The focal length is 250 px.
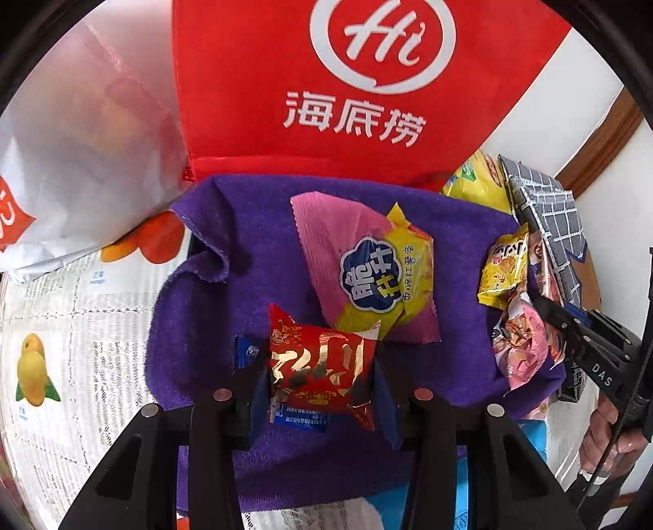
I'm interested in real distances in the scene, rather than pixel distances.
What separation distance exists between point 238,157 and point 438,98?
0.143m

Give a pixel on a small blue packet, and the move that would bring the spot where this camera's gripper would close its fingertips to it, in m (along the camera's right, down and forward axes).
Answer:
[247,351], offset (-0.043, 0.005, 0.009)

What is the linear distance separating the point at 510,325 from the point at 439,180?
0.140 meters

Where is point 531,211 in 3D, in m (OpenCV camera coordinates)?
(0.249, -0.085, 0.211)

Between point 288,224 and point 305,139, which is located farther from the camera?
point 288,224

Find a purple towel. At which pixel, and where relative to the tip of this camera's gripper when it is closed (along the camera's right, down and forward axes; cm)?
[261,228], offset (-4.5, -7.5, 5.0)

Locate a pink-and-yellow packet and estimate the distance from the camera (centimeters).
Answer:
[367,269], 12.6 centimeters

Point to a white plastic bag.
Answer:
(69, 155)

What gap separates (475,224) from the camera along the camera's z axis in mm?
227

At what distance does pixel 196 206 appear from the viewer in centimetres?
14.1

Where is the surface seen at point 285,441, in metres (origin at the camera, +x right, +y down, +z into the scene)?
(-0.021, 0.091, 0.122)

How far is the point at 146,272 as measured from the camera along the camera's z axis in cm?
15.4

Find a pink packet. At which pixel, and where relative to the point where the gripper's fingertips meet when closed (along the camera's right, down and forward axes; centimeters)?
(520, 347), offset (16.0, 1.7, 1.9)

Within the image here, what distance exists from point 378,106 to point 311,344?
0.145 metres

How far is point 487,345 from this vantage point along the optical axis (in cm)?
18.7

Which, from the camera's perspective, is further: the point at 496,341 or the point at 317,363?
the point at 496,341

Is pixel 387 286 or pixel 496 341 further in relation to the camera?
pixel 496 341

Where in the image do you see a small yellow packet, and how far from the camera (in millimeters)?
[504,269], 194 millimeters

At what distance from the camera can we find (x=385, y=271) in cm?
12.5

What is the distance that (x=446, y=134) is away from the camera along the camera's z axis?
14.6cm

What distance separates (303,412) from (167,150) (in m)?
0.210

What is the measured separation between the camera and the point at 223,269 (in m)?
0.143

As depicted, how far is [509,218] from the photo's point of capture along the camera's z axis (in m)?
0.229
